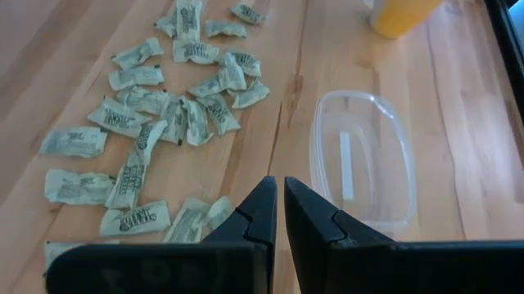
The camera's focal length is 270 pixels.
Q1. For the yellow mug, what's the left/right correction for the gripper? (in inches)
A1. Right 7.1 in.

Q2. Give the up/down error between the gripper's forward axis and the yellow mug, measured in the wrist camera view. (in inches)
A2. Up 3.9 in.

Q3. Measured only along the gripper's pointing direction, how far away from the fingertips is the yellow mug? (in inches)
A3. 12.5 in.

